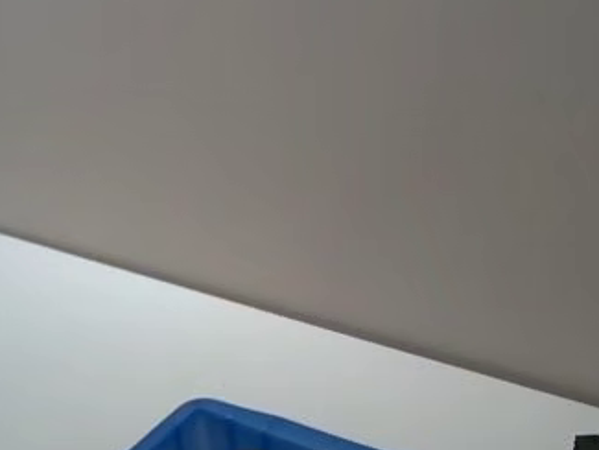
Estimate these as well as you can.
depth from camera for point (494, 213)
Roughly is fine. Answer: About 48 cm
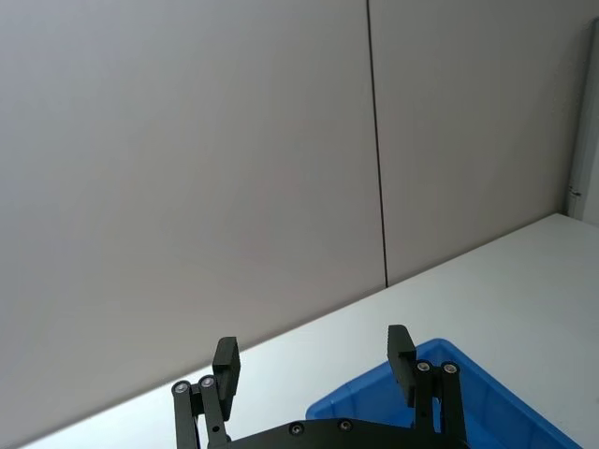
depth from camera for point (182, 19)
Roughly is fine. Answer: About 37 cm
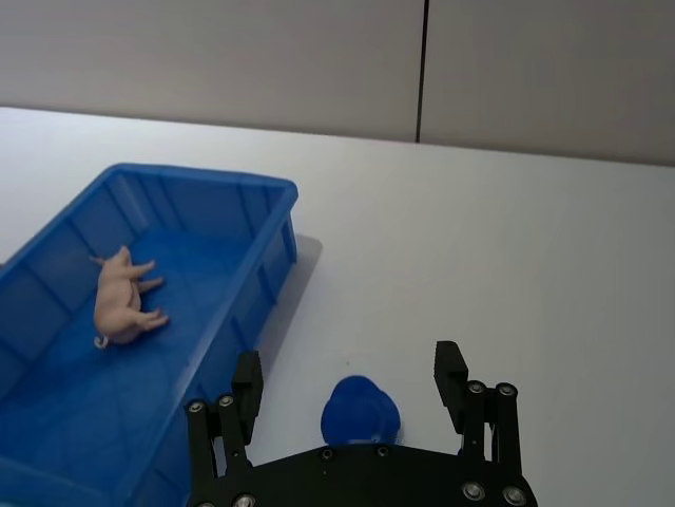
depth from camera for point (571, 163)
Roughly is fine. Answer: About 42 cm
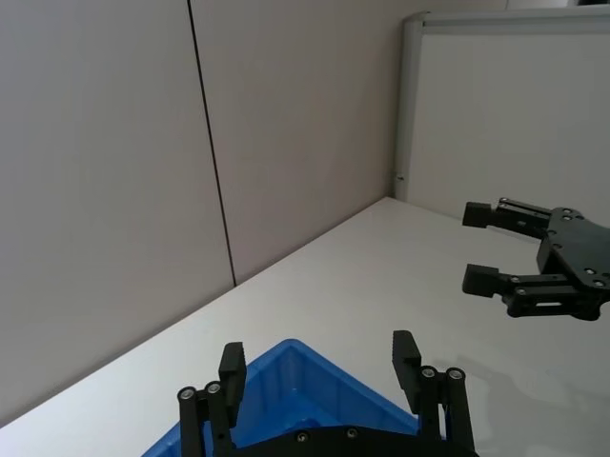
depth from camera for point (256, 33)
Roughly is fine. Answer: About 47 cm
